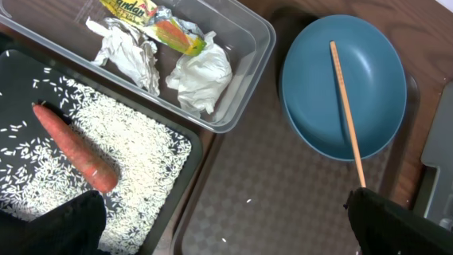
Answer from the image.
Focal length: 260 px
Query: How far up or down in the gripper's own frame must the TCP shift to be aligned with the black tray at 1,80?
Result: down by 2.4 cm
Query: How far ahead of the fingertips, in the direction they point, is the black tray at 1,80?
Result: 20.7 cm
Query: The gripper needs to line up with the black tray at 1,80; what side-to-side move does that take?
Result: left by 25.6 cm
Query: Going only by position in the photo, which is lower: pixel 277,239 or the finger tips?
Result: pixel 277,239
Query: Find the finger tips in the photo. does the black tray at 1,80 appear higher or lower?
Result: higher
